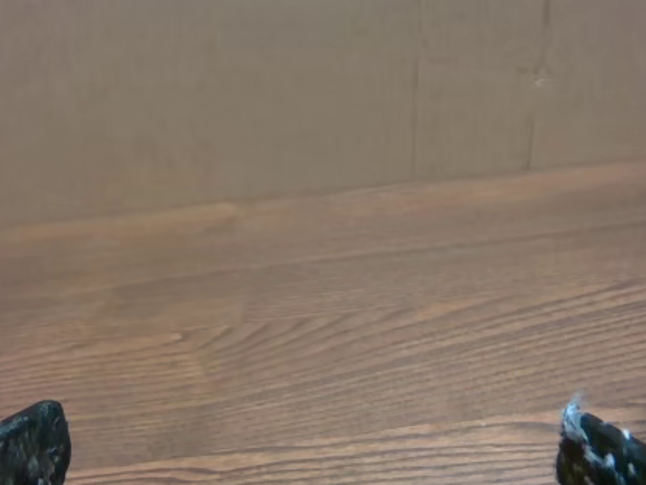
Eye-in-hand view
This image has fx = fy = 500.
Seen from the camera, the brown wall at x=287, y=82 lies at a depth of 57 cm.
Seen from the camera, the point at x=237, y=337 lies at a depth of 39 cm.
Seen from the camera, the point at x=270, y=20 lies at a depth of 54 cm.
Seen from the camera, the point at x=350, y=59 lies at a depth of 56 cm.
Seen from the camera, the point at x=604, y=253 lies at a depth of 45 cm.
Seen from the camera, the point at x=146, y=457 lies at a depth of 29 cm.
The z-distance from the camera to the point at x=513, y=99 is 60 cm.
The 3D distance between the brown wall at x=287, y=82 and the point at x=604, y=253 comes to 37 cm.
